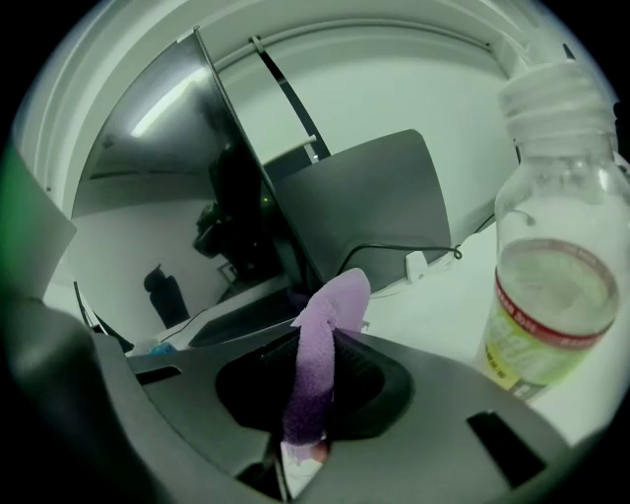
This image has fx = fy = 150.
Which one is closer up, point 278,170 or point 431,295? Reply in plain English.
Point 431,295.

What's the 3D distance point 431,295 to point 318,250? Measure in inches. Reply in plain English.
About 8.2in, straight-line.

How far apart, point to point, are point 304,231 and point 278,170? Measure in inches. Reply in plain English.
My estimate is 14.5in.

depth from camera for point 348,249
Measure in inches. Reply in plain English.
About 9.5in from the camera.

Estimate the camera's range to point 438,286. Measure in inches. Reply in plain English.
The camera is 8.8in from point 438,286.

